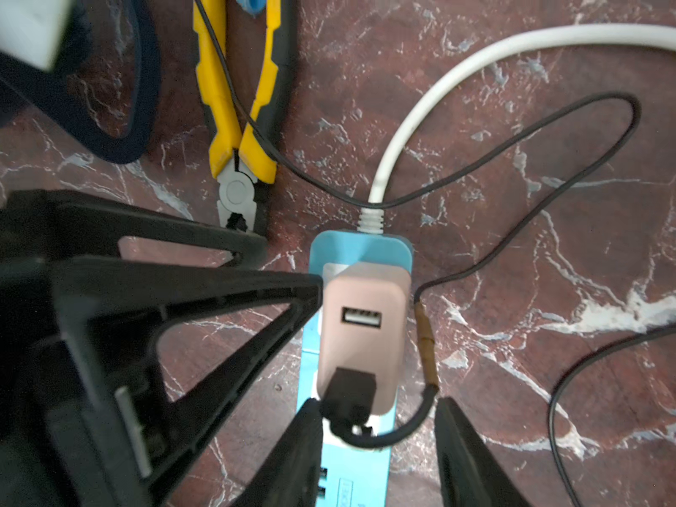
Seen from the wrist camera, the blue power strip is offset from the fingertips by 0.5 inches to the left.
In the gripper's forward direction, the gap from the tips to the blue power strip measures 0.6 inches.
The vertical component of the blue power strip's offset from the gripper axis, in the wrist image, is 2.7 inches down.
